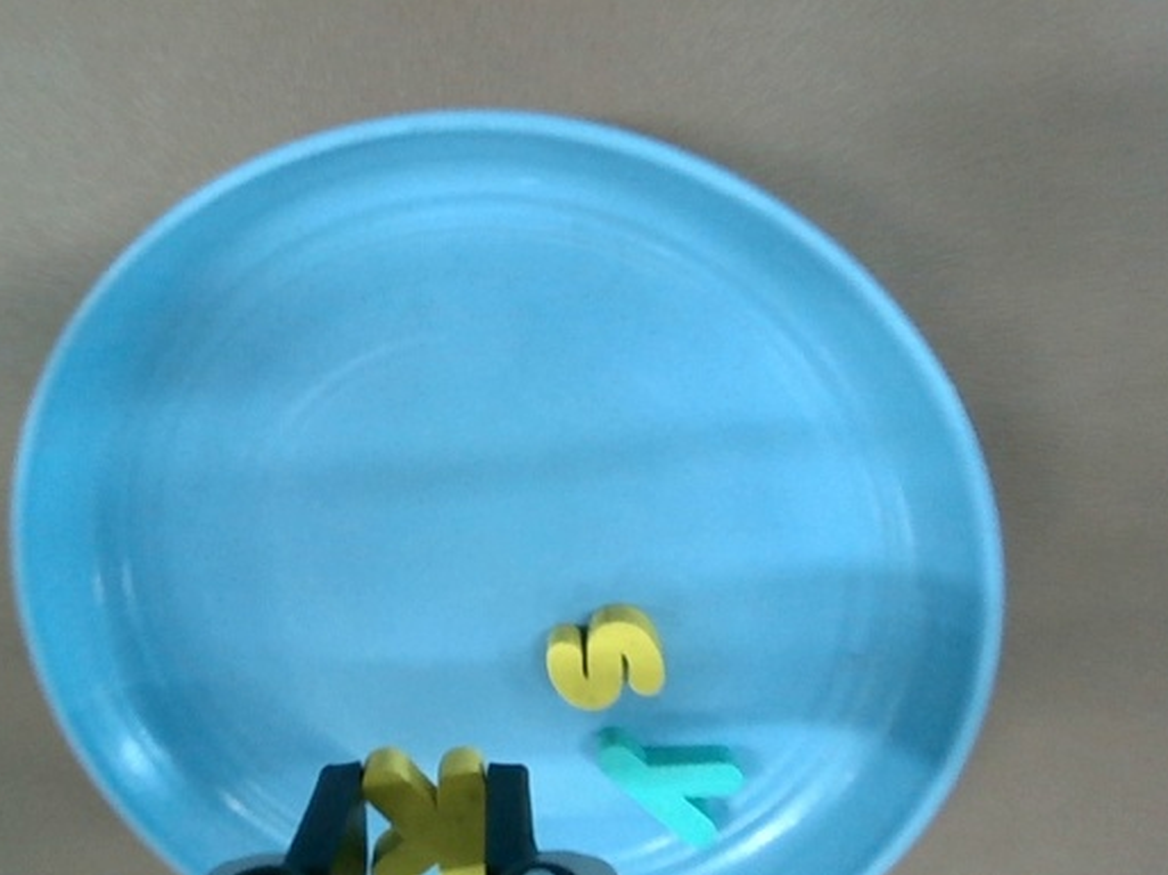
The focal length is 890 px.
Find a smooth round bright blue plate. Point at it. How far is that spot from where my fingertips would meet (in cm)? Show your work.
Where the fingertips would meet: at (425, 815), depth: about 16.4 cm
Smooth round bright blue plate: at (431, 381), depth: about 17.9 cm
Ahead = object depth - fingertip depth = 17.9 - 16.4 = 1.5 cm
Right of the fingertips: about 0.0 cm
Down from the fingertips: about -8.2 cm
Distance = sqrt(ahead^2 + right^2 + down^2) = sqrt(1.5^2 + 0.0^2 + (-8.2)^2) = 8.3 cm
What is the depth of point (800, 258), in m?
0.15
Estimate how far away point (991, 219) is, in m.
0.16
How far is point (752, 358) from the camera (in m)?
0.17
